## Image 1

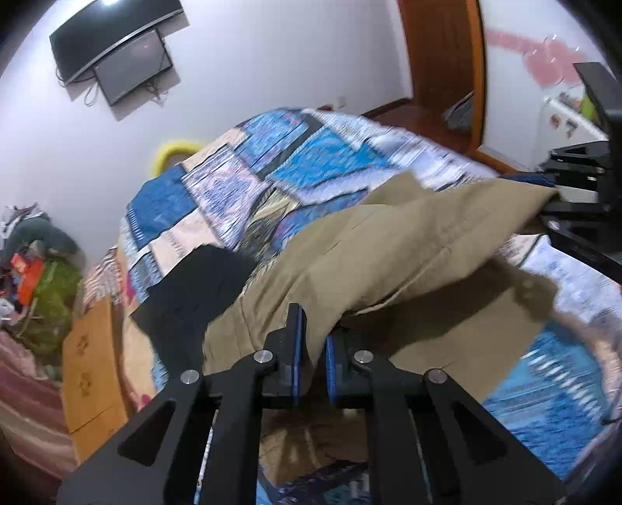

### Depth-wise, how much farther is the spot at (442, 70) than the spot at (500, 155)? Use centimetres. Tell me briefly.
It's 34.0 centimeters deeper.

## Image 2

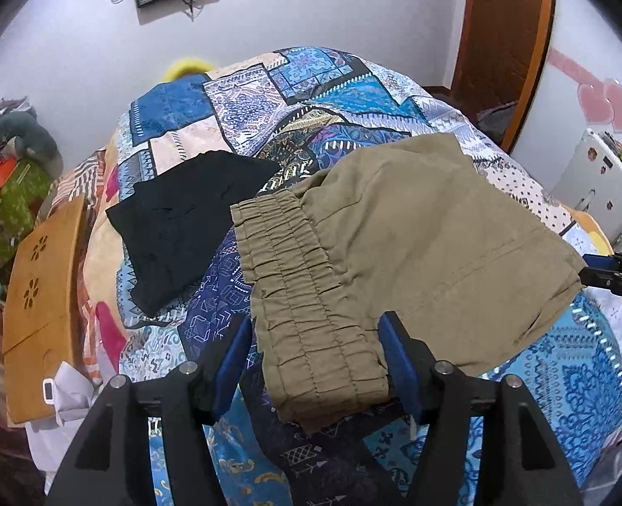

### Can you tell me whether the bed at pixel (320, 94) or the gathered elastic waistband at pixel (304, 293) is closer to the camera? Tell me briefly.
Pretty sure it's the gathered elastic waistband.

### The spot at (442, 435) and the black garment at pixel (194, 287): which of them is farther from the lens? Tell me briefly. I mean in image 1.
It's the black garment at pixel (194, 287).

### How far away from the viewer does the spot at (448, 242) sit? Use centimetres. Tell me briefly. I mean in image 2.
The camera is 15.0 centimeters from the spot at (448, 242).

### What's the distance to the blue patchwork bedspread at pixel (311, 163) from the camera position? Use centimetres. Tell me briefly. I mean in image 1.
It's roughly 45.6 centimeters from the lens.

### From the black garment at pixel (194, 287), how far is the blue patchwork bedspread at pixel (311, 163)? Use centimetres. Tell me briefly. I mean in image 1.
I'd say 33.3 centimeters.

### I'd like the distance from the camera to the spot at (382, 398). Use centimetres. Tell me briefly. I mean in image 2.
Roughly 9.5 centimeters from the viewpoint.

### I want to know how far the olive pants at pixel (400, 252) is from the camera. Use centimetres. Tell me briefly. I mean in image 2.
Roughly 14.6 centimeters.

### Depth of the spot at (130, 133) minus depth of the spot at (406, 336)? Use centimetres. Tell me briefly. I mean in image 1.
74.3 centimeters, approximately.

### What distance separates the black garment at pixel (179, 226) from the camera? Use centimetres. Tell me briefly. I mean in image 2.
Somewhere near 32.9 centimeters.

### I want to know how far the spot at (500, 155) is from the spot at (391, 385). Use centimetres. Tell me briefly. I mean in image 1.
Roughly 159.1 centimeters in a straight line.

